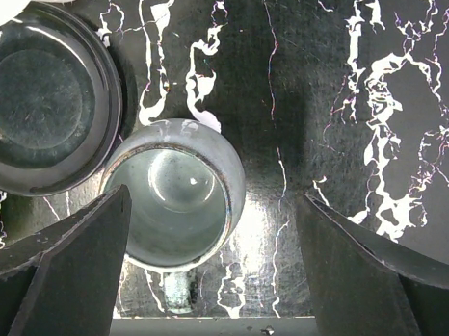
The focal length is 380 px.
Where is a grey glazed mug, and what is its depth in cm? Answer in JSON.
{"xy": [181, 169], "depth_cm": 30.3}
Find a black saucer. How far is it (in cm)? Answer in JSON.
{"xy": [27, 97], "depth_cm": 30.2}
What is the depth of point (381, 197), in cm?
29.9
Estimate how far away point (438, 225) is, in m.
0.300
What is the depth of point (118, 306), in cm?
33.2
